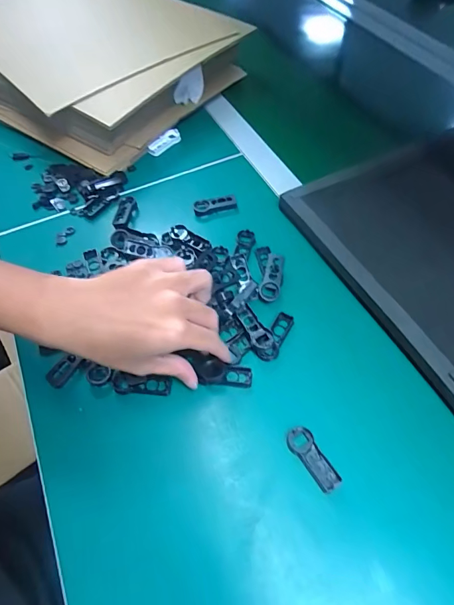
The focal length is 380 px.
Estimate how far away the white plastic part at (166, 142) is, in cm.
56.7
